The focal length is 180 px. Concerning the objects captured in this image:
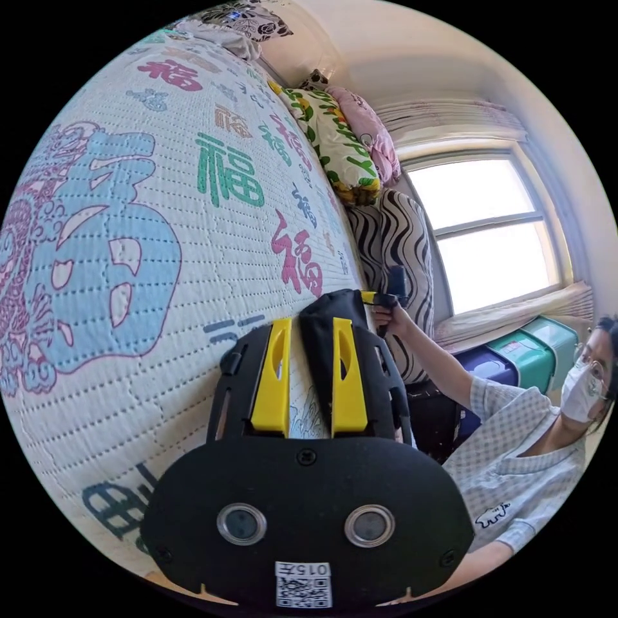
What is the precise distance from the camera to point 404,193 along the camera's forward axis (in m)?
1.241

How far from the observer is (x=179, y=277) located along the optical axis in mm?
101

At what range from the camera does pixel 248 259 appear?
0.556 feet

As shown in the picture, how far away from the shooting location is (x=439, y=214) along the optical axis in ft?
4.367

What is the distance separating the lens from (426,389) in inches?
32.84

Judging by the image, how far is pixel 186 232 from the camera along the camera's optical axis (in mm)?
109

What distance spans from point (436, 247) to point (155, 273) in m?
1.717

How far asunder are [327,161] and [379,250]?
63.0cm

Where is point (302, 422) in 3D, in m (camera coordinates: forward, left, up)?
(0.194, 0.012, -0.128)

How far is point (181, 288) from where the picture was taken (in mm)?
102

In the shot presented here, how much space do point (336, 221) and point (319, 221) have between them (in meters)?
0.279

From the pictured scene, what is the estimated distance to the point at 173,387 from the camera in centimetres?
8.3

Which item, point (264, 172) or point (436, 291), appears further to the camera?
point (436, 291)

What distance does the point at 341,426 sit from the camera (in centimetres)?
6.1

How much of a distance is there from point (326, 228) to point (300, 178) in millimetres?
146

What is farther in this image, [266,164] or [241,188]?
[266,164]

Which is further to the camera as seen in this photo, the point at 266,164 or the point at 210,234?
the point at 266,164

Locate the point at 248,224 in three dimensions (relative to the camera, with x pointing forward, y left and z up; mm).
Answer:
(178, 70, 99)

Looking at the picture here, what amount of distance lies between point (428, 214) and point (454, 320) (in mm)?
1022

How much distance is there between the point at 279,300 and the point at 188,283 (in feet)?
0.344

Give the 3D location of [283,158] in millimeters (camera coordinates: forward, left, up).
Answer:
(298, 61, 336)

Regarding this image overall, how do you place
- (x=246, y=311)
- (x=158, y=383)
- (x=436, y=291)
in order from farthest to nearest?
(x=436, y=291) → (x=246, y=311) → (x=158, y=383)

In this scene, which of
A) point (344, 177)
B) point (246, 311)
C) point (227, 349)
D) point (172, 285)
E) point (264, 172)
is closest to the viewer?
point (172, 285)
